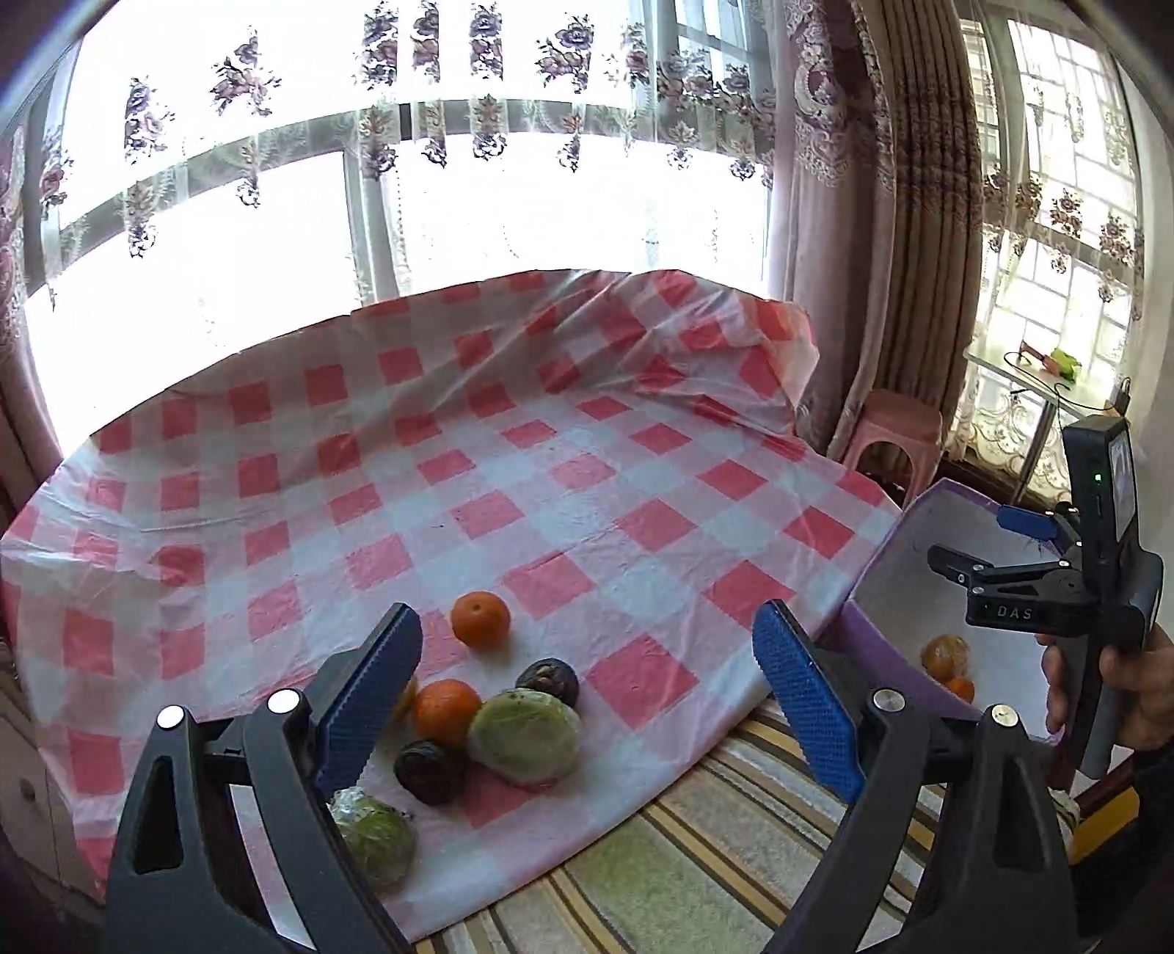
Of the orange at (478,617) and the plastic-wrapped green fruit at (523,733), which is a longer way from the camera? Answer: the orange
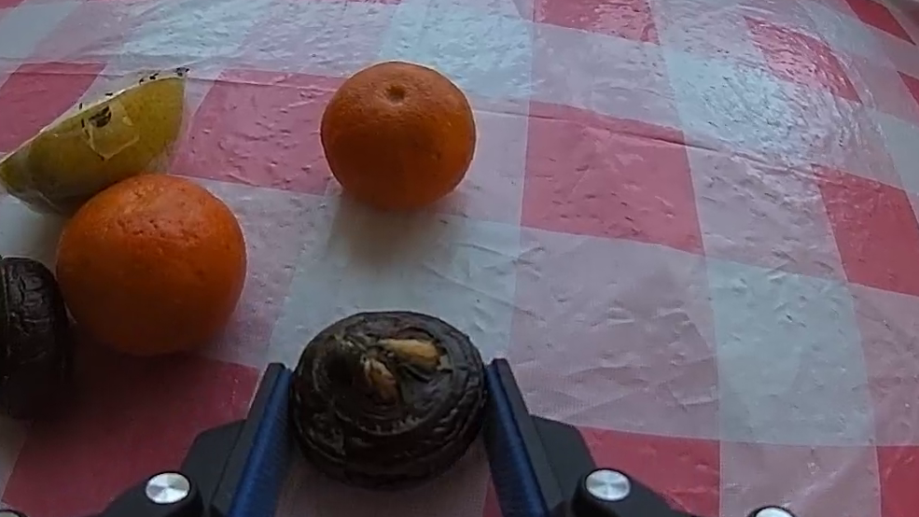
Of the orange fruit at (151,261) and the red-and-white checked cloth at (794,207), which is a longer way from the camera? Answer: the red-and-white checked cloth
